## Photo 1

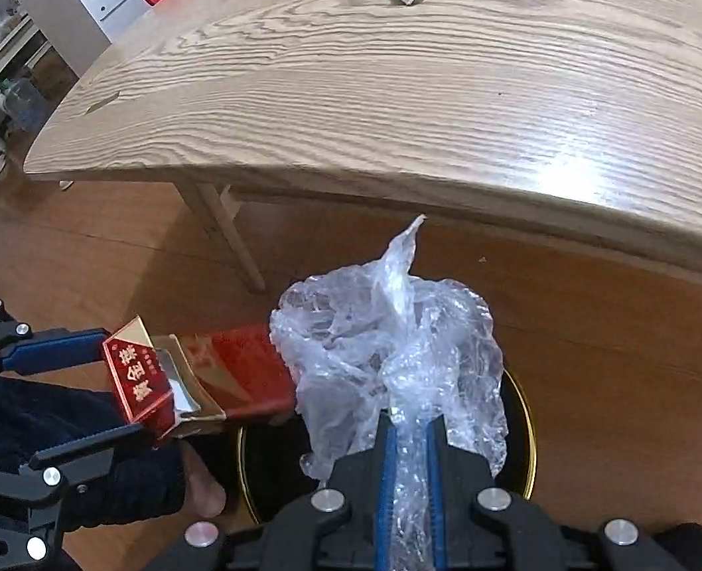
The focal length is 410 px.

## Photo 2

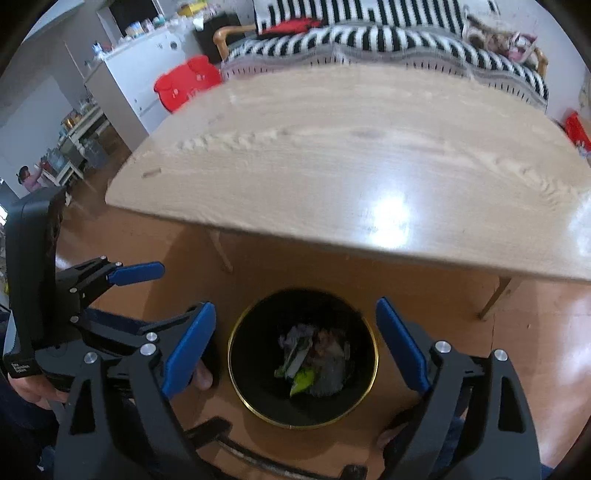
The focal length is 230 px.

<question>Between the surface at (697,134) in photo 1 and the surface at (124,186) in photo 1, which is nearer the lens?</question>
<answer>The surface at (697,134) in photo 1</answer>
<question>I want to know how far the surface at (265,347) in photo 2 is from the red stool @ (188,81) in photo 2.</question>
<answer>Around 46.6 in</answer>
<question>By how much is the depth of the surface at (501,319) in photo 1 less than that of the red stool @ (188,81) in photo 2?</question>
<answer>10.4 in</answer>
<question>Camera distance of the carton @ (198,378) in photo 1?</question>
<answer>Around 6.9 in</answer>
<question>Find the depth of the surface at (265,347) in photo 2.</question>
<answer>Around 18.4 in</answer>
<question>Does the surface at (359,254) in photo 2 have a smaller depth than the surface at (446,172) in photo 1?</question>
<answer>Nope</answer>
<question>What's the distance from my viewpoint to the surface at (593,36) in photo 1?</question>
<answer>Around 6.6 in</answer>
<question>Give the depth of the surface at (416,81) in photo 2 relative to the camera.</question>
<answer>Around 13.6 in</answer>
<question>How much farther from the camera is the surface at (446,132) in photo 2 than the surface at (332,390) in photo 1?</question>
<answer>4.0 in</answer>
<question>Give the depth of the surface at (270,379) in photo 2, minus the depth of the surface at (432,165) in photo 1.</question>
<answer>11.1 in</answer>
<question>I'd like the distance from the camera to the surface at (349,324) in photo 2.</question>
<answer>Around 16.0 in</answer>
